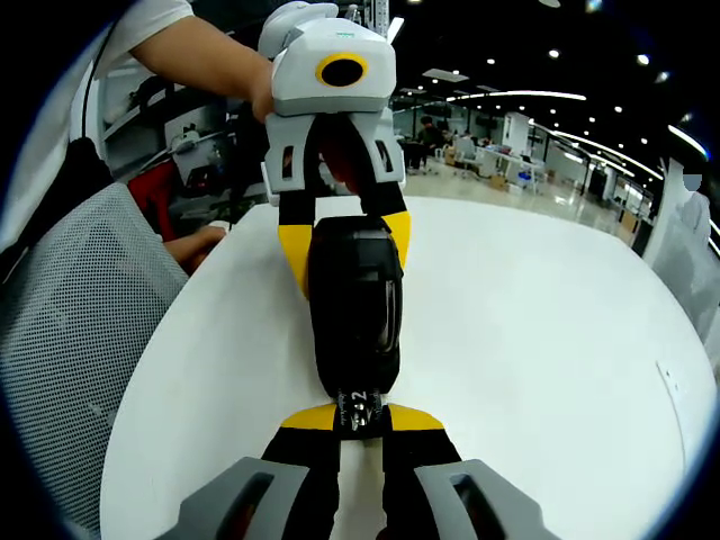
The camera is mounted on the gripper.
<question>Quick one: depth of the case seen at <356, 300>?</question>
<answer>Its depth is about 0.111 meters.</answer>
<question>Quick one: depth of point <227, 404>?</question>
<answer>Its depth is about 0.130 meters.</answer>
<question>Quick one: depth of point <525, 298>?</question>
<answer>Its depth is about 0.220 meters.</answer>
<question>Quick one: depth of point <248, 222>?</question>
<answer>Its depth is about 0.379 meters.</answer>
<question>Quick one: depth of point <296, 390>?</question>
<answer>Its depth is about 0.146 meters.</answer>
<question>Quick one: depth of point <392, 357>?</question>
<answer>Its depth is about 0.125 meters.</answer>
